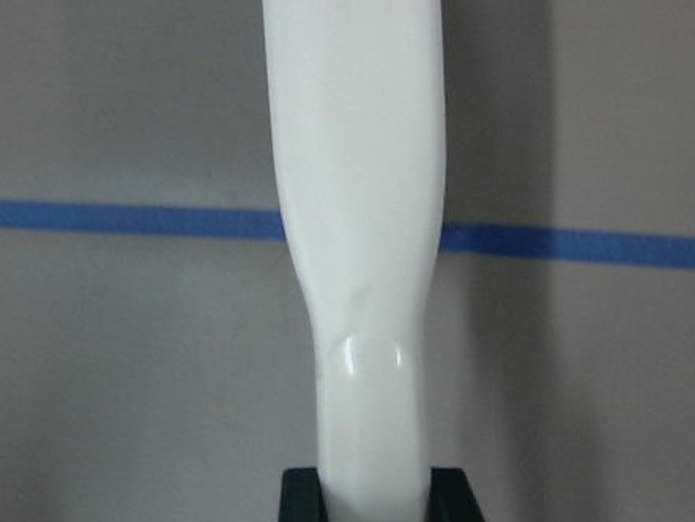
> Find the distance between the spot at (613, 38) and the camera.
25 centimeters
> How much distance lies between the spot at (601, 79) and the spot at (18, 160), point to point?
21 centimeters
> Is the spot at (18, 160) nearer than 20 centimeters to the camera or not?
no
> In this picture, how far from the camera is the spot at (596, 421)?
24 centimeters
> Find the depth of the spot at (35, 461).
27 centimeters
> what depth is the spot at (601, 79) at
25 centimeters
